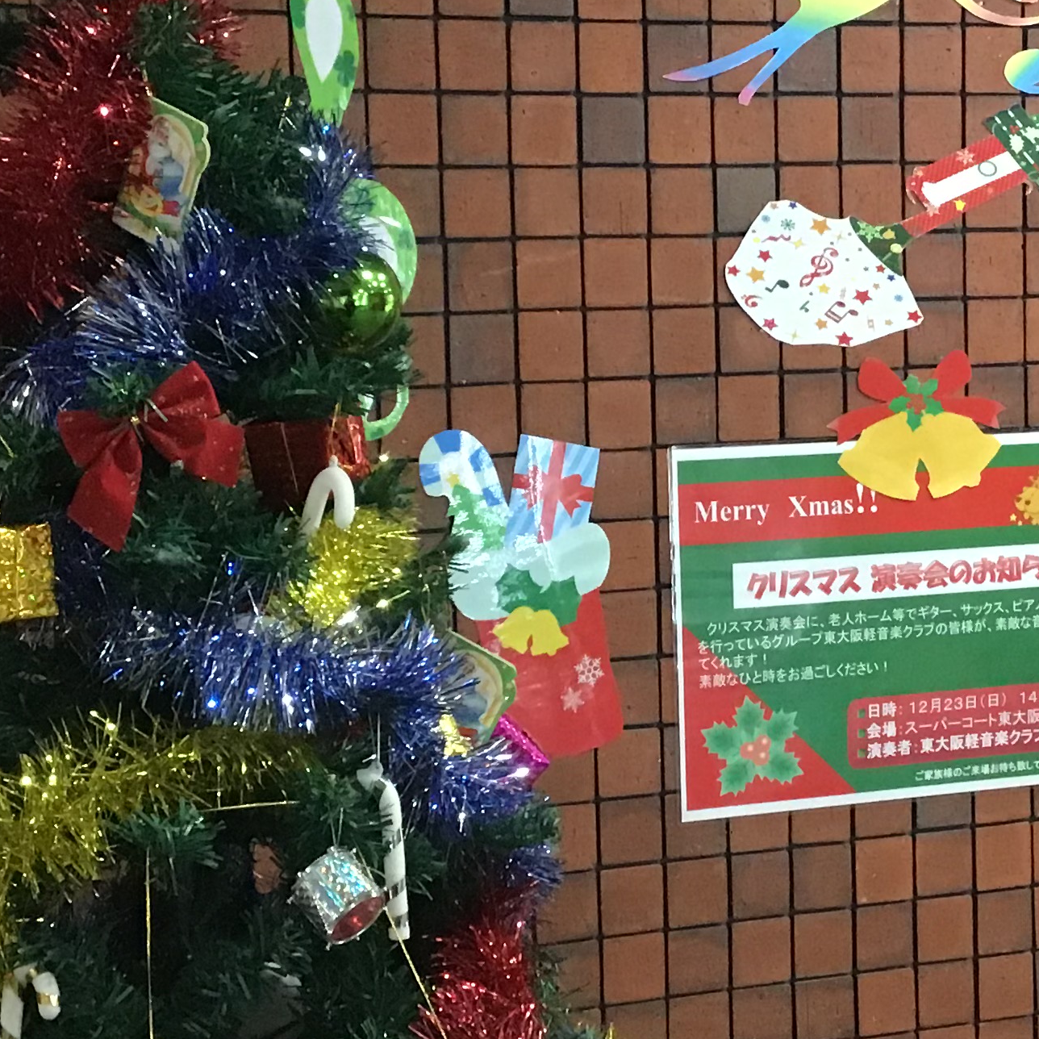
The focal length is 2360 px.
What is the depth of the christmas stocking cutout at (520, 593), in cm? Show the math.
Endpoints: (522, 435), (564, 756)
True size ≈ 17.8 cm
Size in pixels = √((564 - 522)² + (756 - 435)²) = 324 px
Distance from the camera = focal length · true size / size in pixels = 2360 · 17.8 / 324 = 129.7 cm
